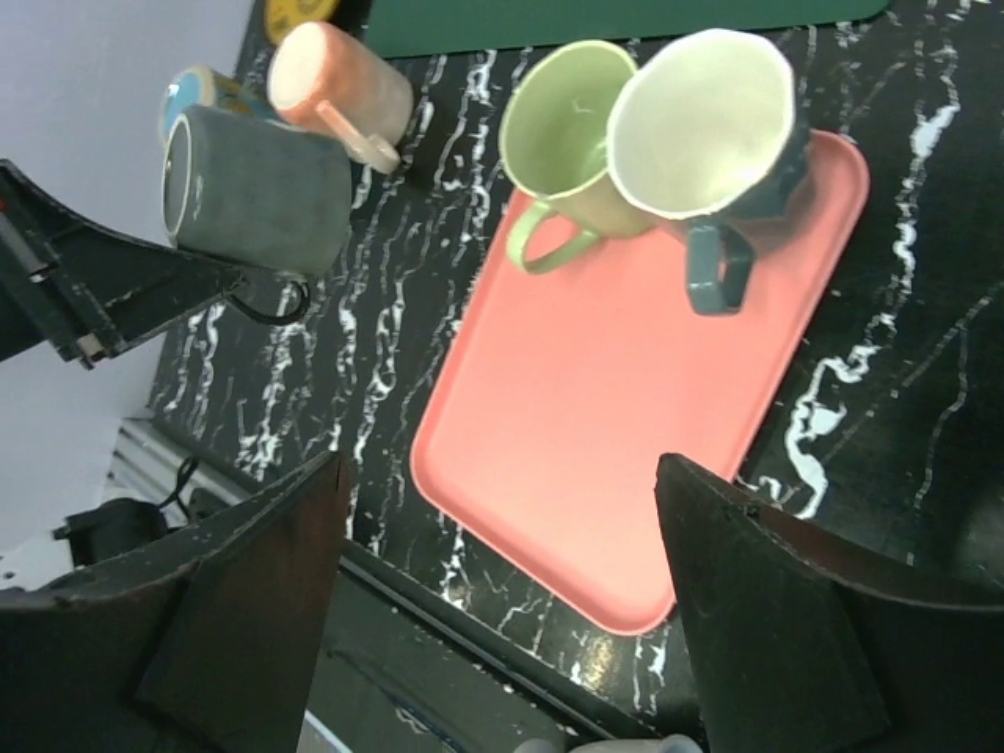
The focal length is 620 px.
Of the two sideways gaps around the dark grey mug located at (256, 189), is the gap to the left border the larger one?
no

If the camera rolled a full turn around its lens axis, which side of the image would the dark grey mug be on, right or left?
left

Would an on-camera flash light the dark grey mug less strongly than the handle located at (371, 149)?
no

